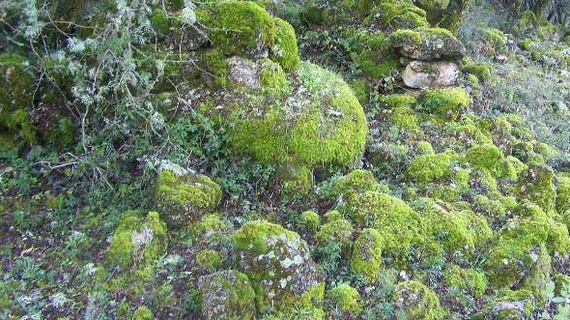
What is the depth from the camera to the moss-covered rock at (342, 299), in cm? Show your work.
Edge pixels: (335, 286), (357, 313)
Real size parallel to the image plane ≈ 29.4 cm
Size in pixels = √((357 - 335)² + (313 - 286)²) = 35 px
Focal length ≈ 440 px
Distance from the camera = focal length · real size / size in pixels = 440 · 29.4 / 35 = 369.6 cm
